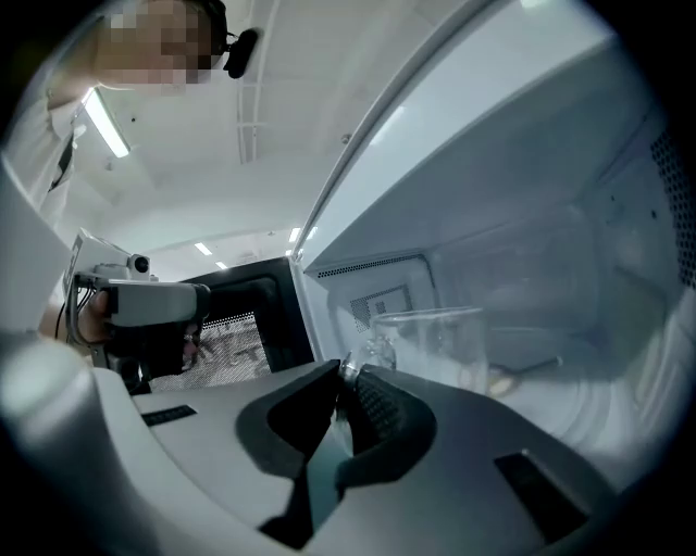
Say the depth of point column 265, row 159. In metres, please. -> Maybe 2.29 metres.
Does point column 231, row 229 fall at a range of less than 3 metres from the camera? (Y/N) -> Y
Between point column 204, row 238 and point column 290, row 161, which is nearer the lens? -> The closer one is point column 204, row 238.
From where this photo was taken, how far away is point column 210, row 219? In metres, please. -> Roughly 2.03 metres from the viewpoint.
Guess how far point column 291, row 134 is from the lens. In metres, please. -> Depth: 2.02 metres.
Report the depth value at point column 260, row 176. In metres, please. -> It's roughly 2.30 metres from the lens.
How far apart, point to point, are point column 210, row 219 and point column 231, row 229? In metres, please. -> 0.39 metres
